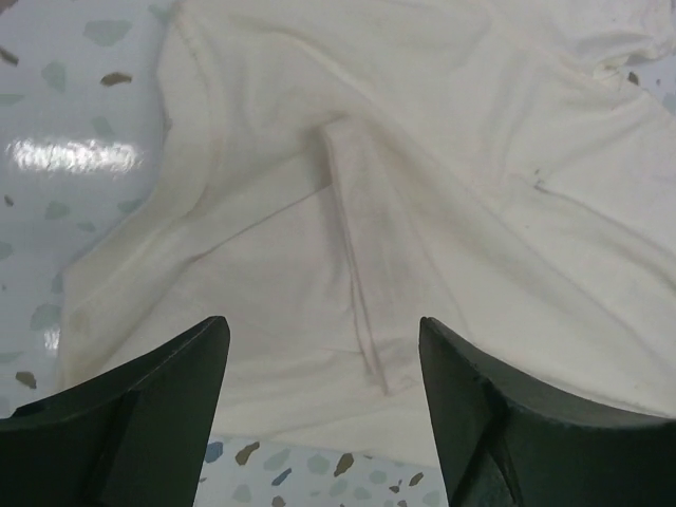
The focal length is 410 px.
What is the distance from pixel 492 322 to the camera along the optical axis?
0.318 meters

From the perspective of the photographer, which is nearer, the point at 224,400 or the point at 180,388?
the point at 180,388

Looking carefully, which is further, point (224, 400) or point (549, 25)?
point (549, 25)

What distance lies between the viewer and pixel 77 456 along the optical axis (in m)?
0.063

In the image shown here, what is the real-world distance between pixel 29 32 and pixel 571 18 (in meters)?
0.327

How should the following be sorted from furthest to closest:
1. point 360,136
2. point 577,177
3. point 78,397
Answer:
point 577,177 > point 360,136 > point 78,397

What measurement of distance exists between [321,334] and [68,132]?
7.13 inches

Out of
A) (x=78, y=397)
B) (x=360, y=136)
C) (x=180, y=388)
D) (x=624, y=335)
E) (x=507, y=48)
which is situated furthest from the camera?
(x=624, y=335)

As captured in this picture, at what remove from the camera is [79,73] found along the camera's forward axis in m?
0.200

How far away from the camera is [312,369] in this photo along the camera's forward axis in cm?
27.5

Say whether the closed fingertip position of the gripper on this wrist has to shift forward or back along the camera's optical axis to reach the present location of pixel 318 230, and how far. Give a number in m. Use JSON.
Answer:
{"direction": "forward", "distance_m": 0.109}

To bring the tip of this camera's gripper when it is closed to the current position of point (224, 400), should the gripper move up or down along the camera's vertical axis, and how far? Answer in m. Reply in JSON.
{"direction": "down", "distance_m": 0.067}

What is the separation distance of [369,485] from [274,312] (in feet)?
0.532

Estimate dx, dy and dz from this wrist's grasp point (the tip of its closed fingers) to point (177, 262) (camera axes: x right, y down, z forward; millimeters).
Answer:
(-87, -21, 86)

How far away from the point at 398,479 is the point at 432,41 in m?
0.315

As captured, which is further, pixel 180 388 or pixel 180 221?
pixel 180 221

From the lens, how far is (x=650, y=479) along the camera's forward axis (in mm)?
44

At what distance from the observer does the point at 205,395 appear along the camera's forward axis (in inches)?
4.82

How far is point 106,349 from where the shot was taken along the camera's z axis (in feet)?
0.756

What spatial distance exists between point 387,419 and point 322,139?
0.205m

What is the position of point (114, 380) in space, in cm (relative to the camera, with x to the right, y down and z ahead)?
(-4.9, 2.6, 8.7)

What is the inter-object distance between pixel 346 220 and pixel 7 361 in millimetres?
202

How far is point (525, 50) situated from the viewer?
0.279m

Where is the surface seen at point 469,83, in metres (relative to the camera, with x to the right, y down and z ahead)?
(0.082, -0.114, 0.270)

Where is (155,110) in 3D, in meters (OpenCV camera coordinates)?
(-0.099, -0.077, 0.214)

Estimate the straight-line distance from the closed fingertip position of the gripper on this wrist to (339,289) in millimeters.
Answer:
122

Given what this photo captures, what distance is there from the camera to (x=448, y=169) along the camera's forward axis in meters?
0.278
